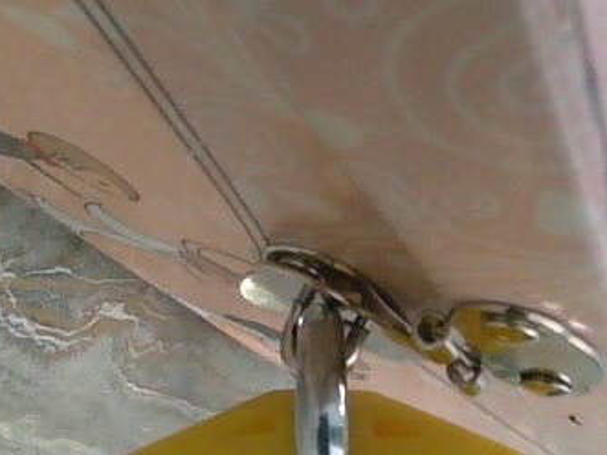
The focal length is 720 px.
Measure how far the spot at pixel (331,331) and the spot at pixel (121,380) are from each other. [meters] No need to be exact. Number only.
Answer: 0.10
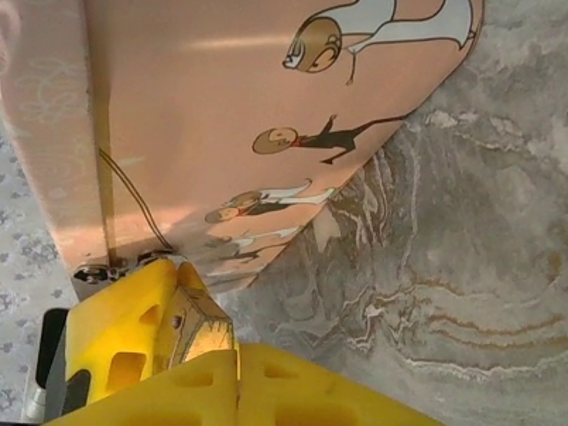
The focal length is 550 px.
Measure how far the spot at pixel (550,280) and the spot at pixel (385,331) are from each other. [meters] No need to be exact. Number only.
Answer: 0.07
